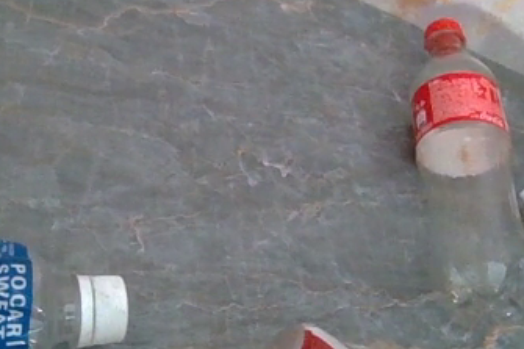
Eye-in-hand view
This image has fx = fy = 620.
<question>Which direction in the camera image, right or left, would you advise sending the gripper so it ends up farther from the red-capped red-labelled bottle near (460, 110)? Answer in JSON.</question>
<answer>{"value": "left"}</answer>
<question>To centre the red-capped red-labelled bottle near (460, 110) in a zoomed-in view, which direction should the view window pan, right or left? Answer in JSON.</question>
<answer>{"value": "right"}</answer>
